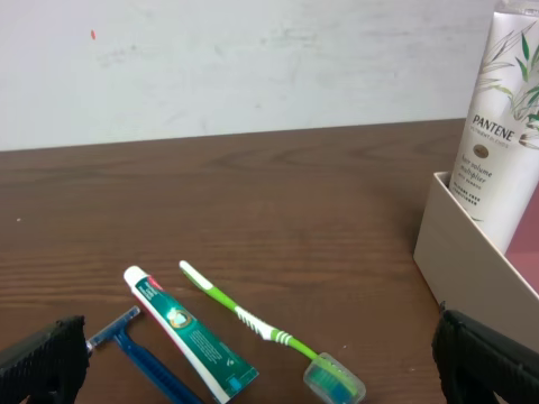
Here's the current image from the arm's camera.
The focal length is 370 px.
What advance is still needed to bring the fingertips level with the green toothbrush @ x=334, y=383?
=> 9.0 centimeters
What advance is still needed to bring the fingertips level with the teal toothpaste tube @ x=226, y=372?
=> 10.4 centimeters
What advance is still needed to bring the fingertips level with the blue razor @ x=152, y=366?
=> 11.3 centimeters
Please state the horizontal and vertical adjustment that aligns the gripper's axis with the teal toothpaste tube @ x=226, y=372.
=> 1.7 centimeters left / 14.4 centimeters down
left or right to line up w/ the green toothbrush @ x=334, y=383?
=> Right
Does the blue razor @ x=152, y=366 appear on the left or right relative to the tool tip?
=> Left
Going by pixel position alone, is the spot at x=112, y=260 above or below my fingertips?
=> Above
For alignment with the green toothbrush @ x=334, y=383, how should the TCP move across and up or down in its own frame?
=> 5.4 centimeters right / 13.7 centimeters down
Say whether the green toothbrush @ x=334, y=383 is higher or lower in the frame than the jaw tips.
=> Lower
